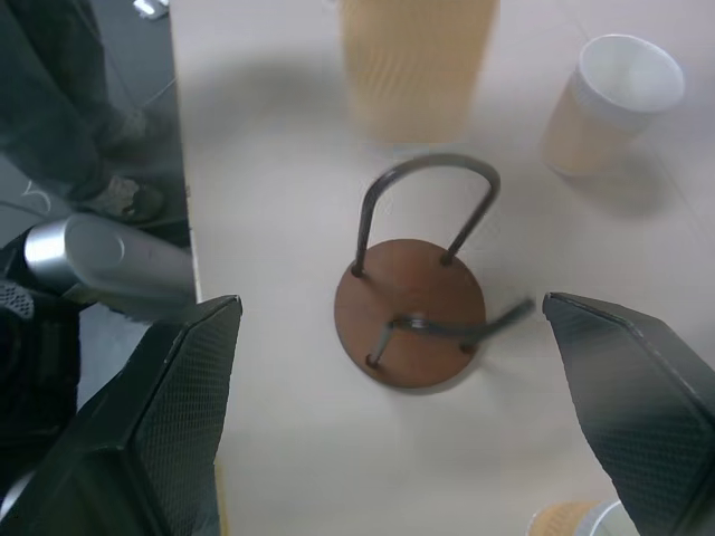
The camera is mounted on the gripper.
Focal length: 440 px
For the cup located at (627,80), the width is 0.062 m.
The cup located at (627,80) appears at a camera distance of 0.323 m.
